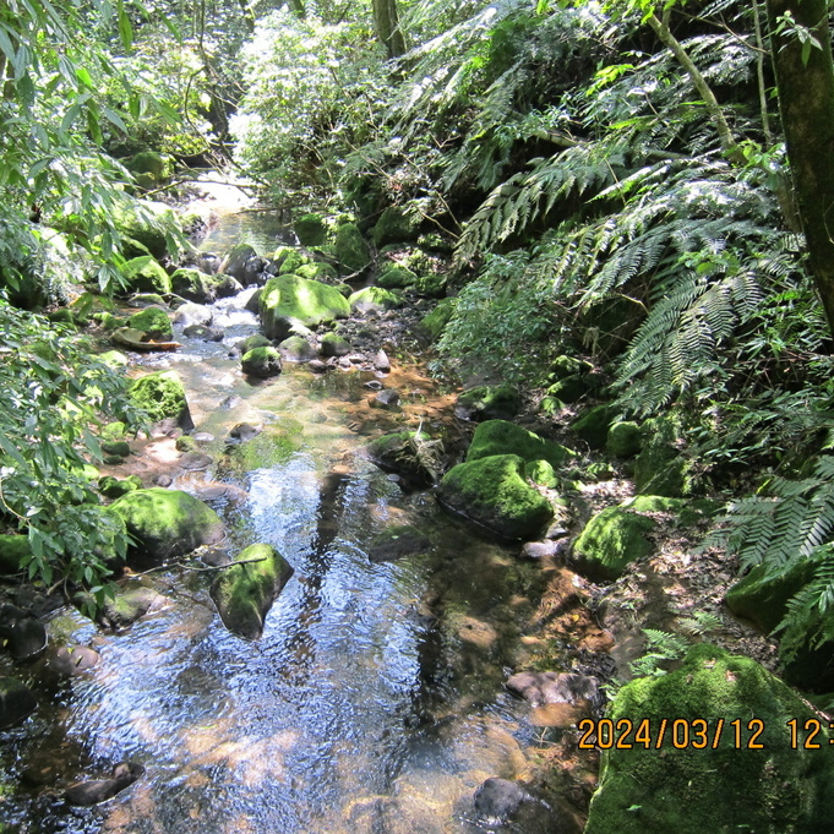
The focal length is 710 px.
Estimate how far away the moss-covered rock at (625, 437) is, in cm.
555.5
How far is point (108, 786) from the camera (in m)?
3.03
